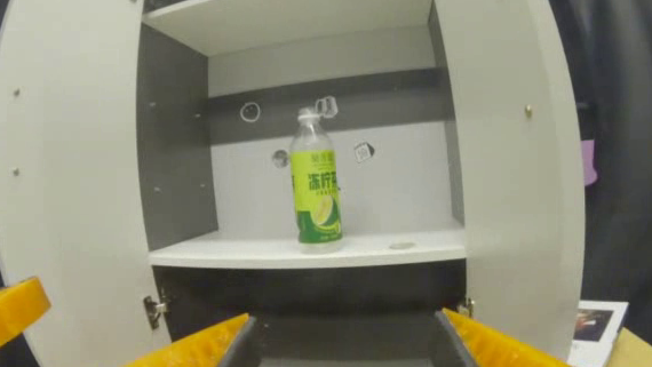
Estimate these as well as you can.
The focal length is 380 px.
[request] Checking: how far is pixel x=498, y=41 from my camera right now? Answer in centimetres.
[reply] 22.3 cm
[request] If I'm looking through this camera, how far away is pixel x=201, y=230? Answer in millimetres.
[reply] 703 mm
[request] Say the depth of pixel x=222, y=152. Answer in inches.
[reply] 30.0 in
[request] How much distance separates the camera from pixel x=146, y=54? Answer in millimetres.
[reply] 521 mm
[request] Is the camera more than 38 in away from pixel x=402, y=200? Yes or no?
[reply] no
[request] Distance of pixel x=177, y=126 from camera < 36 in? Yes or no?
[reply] yes
